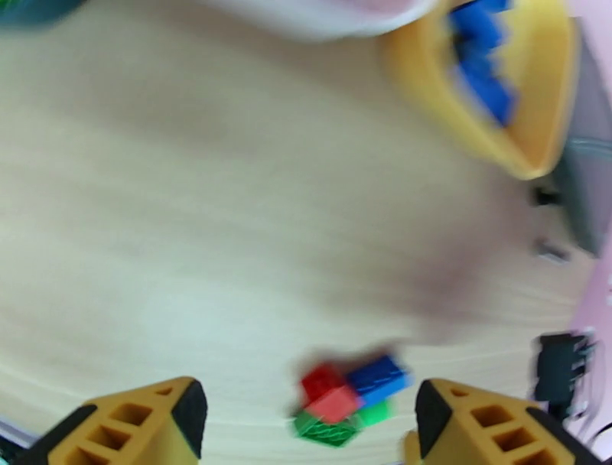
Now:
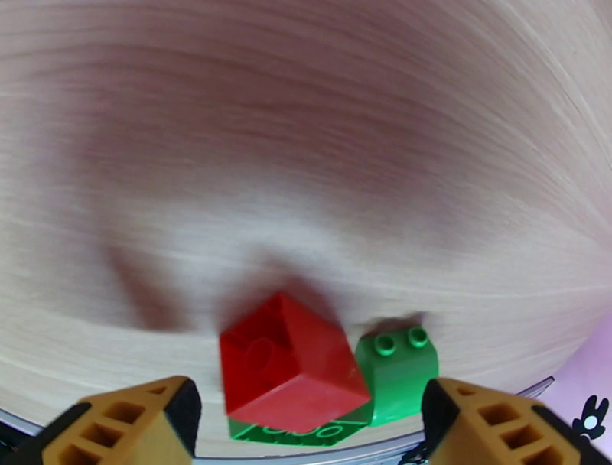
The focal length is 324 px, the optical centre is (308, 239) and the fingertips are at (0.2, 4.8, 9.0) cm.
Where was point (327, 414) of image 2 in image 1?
[343, 413]
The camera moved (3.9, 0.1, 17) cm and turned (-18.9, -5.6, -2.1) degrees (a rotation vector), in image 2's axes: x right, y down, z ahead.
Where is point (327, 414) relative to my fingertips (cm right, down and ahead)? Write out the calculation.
In image 1: (343, 413)
Lens distortion: too large to triangulate
Estimated depth ≈ 9.7 cm
Right of the camera ≈ 0.6 cm
Down from the camera ≈ 6.0 cm
From the fingertips = (right, down, depth) − fingertips = (0.6, 6.0, 9.7) − (0.2, 4.8, 9.0) = (0.4, 1.2, 0.7) cm
Would closing now pinch that exact spot? maybe
